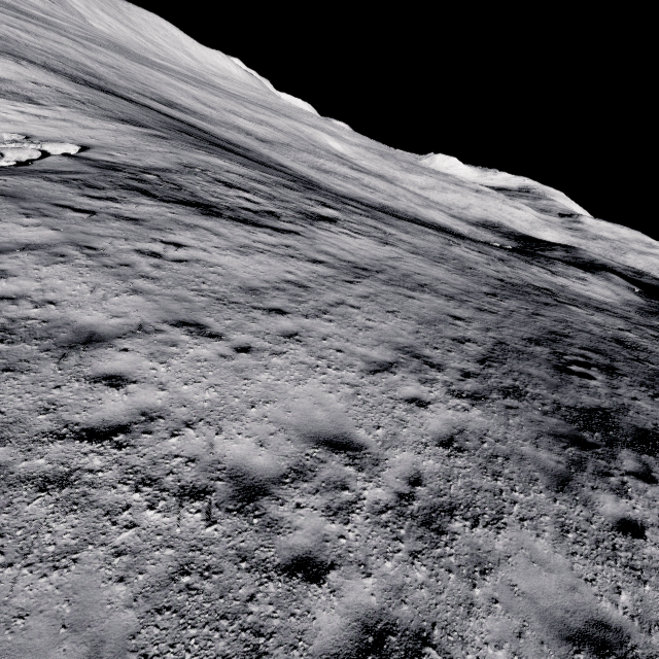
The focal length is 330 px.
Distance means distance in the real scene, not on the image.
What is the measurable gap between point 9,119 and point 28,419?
2431cm

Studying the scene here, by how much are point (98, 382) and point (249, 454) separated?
8.90 ft

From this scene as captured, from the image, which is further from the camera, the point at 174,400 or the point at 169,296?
the point at 169,296

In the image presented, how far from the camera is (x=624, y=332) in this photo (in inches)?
699

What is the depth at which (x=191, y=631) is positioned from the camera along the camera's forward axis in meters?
3.29

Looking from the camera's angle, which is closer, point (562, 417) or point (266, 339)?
point (266, 339)

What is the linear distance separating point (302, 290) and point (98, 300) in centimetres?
514

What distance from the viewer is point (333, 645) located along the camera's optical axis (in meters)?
3.51

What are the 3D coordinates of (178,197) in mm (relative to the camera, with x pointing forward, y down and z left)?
(13789, -5537, 6313)

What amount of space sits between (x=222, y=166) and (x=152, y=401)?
772 inches

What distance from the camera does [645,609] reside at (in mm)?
4727

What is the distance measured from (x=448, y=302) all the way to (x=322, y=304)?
6242 millimetres

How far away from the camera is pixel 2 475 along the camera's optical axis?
154 inches

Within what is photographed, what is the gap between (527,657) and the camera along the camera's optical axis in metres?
3.90

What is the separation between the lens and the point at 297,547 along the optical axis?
421 centimetres

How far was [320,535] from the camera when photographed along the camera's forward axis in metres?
4.41

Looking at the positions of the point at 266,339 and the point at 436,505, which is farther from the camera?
the point at 266,339

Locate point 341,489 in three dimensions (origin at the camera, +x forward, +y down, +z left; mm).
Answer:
(5035, 2447, -181)

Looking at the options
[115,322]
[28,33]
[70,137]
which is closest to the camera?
[115,322]

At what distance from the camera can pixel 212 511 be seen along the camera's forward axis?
4270mm

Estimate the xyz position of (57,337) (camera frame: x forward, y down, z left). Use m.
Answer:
(5.87, 0.14, 4.85)

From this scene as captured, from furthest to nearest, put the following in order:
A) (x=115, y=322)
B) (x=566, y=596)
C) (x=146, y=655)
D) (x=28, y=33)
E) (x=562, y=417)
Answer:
1. (x=28, y=33)
2. (x=562, y=417)
3. (x=115, y=322)
4. (x=566, y=596)
5. (x=146, y=655)

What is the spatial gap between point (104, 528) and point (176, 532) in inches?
30.9
